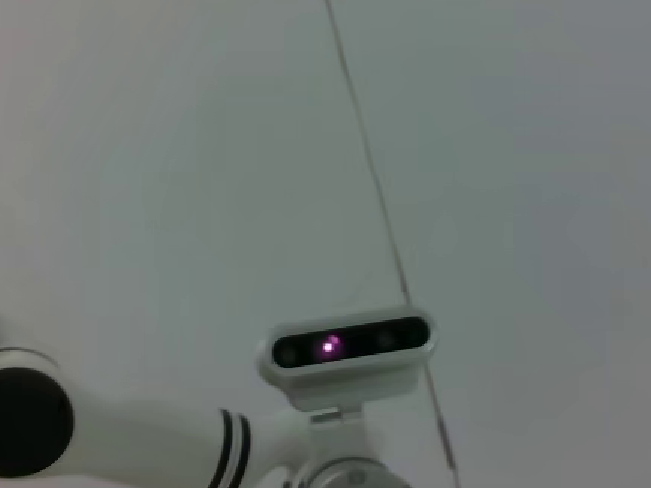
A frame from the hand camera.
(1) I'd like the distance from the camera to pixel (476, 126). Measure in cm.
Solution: 75.3 cm
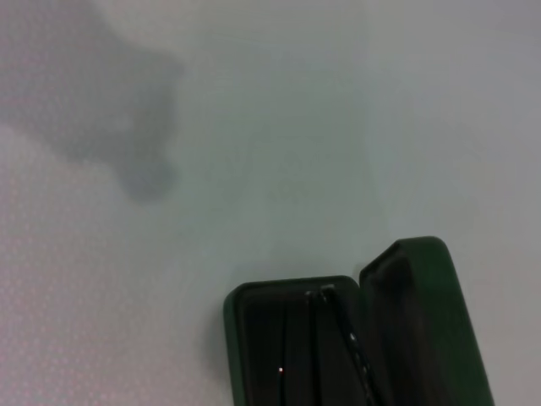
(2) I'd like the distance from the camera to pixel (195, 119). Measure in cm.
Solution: 24.3 cm
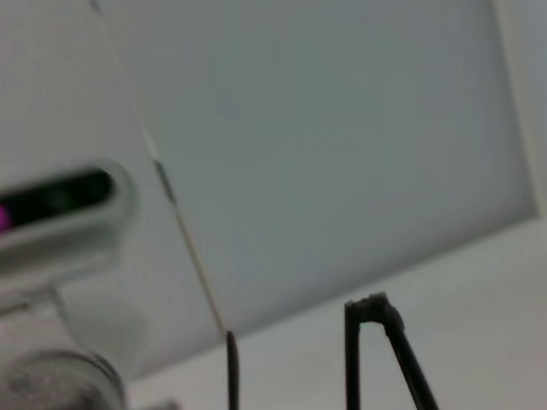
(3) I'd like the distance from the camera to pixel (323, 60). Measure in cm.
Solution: 70.6 cm
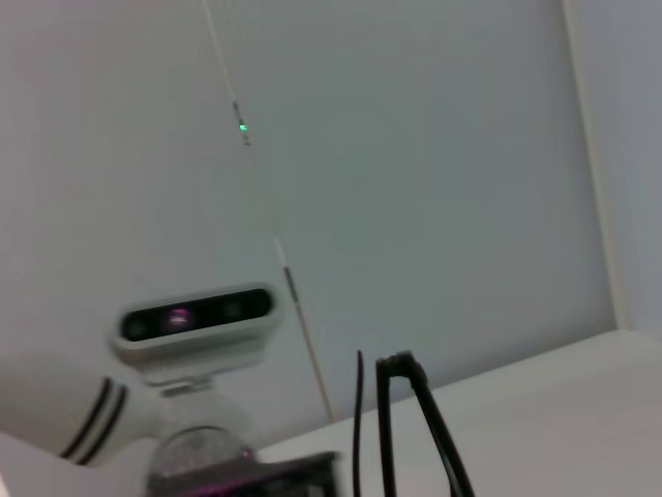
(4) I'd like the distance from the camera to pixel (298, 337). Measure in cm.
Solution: 73.4 cm
